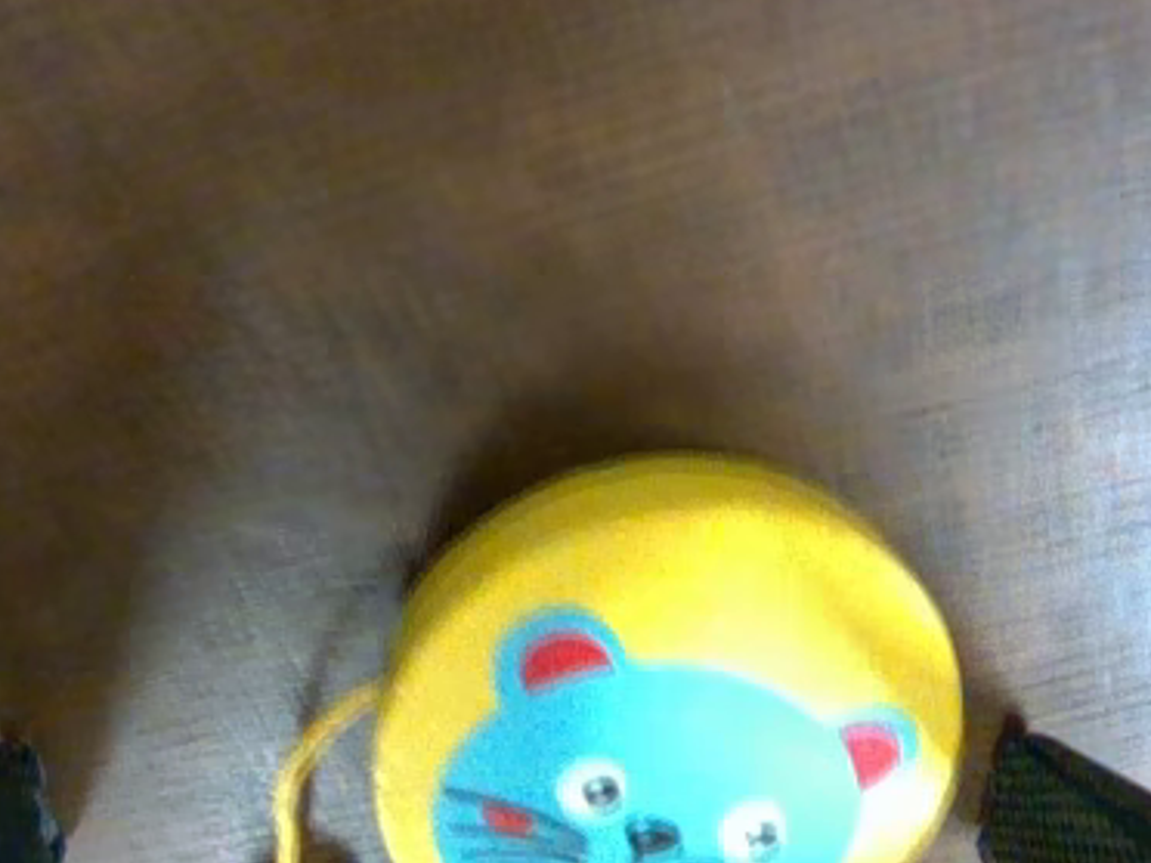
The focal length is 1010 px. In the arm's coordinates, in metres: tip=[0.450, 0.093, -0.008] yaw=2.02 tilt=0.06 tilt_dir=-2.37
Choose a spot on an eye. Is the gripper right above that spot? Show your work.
Eye: pixel (592, 790)
Spot straight below the gripper: (519, 794)
Error right in the picture ≈ 0.006 m
Error up in the picture ≈ 0.009 m
Picture right, in the arm's axes = (cos(yaw), sin(yaw)) = (cos(2.02), sin(2.02)) = (-0.434, 0.901)
Picture up, in the arm's axes = (-sin(yaw), cos(yaw)) = (-0.901, -0.434)
Move = error right * picture right + error up * picture up = 0.006 * (-0.434, 0.901) + 0.009 * (-0.901, -0.434) = (-0.011, 0.002) m
Goal = tip + move = (0.450, 0.093) + (-0.011, 0.002) = (0.439, 0.095) m
Length of the move = sqrt((-0.011)^2 + 0.002^2) = 0.011 m
Lined up (within 0.02 m)? 0.011 < 0.02, so yes
